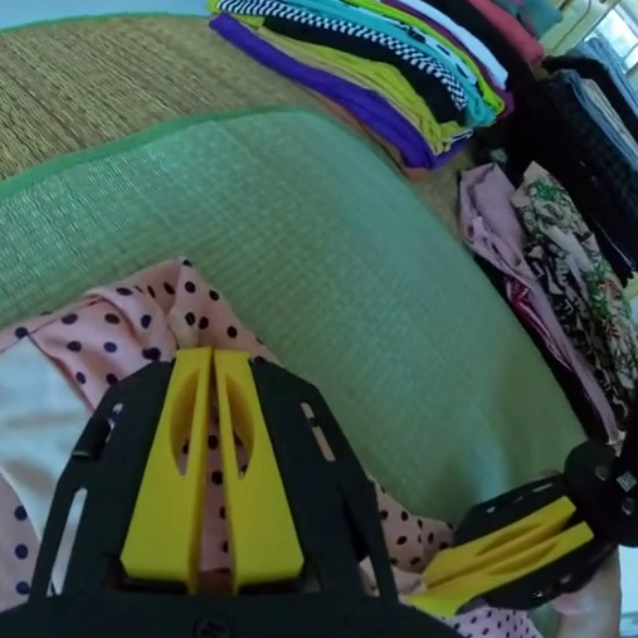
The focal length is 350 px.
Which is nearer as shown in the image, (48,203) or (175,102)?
(48,203)

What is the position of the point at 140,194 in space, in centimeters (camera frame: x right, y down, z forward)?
(-12.3, -9.4, 22.6)

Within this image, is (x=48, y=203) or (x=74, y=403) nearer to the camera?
(x=74, y=403)

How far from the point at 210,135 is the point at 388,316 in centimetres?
22.9

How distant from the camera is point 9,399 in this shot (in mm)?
112

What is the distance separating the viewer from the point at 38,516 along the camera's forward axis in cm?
10.4

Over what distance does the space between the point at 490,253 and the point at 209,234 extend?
41.2 cm

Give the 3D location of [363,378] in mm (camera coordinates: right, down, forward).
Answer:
(34, 43, 265)

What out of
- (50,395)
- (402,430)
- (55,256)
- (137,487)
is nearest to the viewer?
(137,487)

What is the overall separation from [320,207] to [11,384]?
0.294 meters

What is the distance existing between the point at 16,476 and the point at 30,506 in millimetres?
16

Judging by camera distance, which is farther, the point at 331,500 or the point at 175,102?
the point at 175,102

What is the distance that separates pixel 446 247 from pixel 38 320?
1.498 feet

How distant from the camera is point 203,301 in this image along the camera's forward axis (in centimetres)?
19.3

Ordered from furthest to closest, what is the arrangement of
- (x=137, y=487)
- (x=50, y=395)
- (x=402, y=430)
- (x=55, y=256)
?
(x=402, y=430)
(x=55, y=256)
(x=50, y=395)
(x=137, y=487)

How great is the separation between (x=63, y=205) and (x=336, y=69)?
429mm

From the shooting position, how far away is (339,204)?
35.9 cm

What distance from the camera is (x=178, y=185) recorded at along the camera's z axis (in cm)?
25.0

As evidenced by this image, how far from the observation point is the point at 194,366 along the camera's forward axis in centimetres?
10.5

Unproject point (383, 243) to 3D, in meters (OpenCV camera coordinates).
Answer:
(0.068, -0.078, 0.371)

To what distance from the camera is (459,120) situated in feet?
1.432

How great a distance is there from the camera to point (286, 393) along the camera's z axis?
10.1 centimetres

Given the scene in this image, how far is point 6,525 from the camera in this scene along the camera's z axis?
9.5 cm
